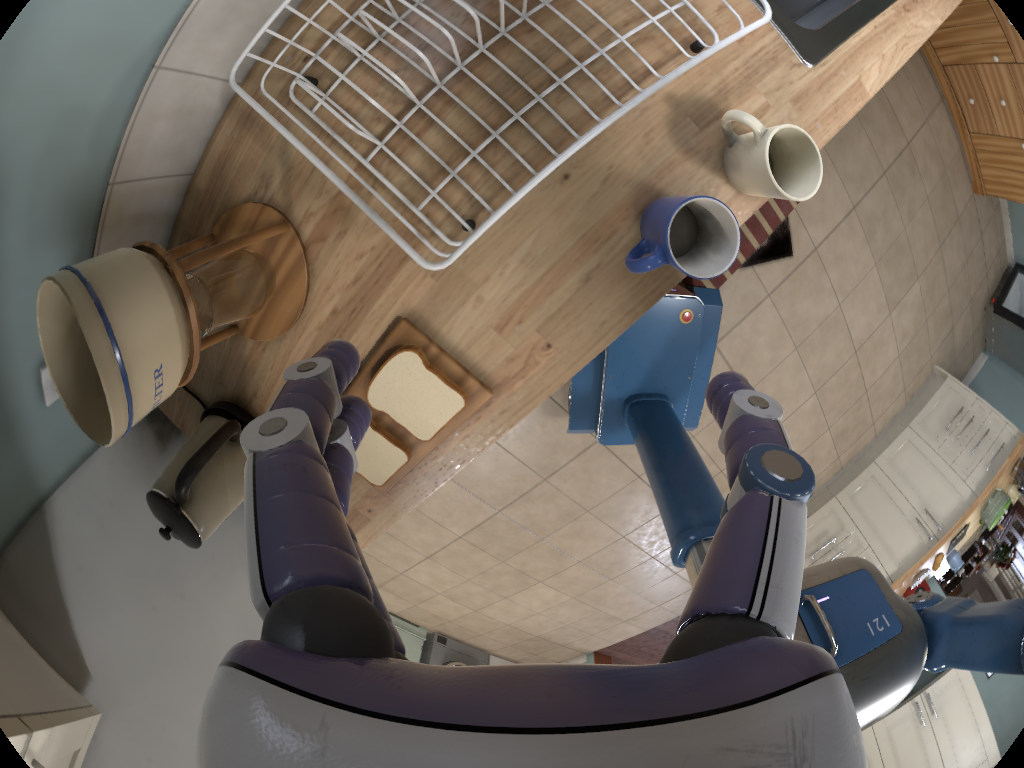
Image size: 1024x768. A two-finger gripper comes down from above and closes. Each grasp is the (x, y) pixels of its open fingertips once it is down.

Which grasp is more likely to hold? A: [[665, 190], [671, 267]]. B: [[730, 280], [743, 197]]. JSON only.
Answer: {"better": "A", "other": "slips"}

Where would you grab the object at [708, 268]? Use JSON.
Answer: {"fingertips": [[677, 277], [680, 188]]}

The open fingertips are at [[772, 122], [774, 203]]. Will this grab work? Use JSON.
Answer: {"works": true}

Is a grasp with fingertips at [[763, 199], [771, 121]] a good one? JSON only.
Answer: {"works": true}

